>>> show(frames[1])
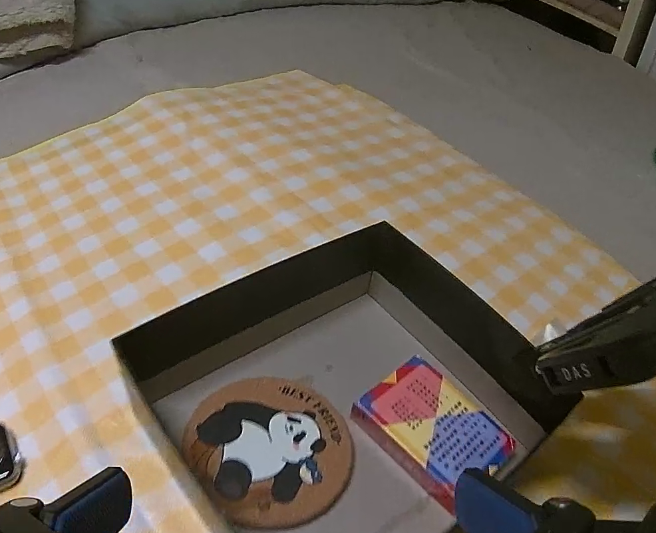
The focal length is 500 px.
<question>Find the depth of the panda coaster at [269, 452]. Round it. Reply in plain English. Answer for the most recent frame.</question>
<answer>It's roughly 26 centimetres from the lens.</answer>
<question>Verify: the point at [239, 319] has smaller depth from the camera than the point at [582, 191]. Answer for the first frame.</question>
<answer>Yes</answer>
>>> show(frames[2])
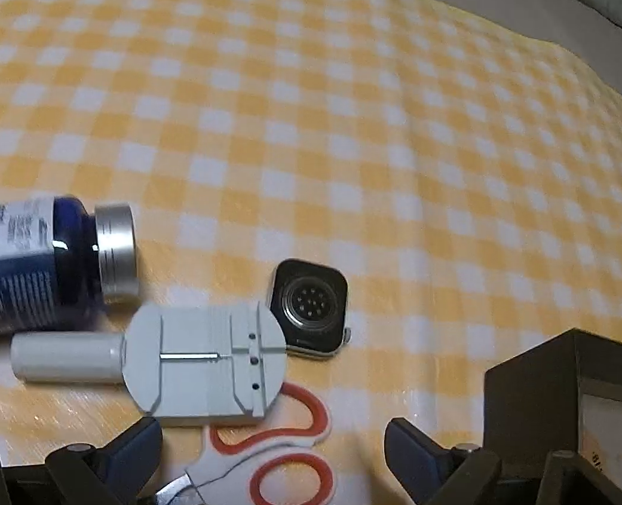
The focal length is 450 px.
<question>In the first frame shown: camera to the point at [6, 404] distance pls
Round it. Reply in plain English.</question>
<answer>That's 27 centimetres.</answer>
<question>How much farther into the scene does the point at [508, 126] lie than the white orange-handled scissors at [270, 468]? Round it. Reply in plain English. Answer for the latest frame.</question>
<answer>Around 17 centimetres deeper.</answer>
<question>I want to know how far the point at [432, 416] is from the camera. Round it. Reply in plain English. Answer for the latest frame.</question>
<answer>It's roughly 20 centimetres from the lens.</answer>
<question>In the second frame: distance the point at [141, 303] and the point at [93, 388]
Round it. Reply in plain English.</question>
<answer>Approximately 4 centimetres.</answer>
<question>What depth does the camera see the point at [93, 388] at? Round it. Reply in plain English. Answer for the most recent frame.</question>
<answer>Somewhere near 16 centimetres.</answer>
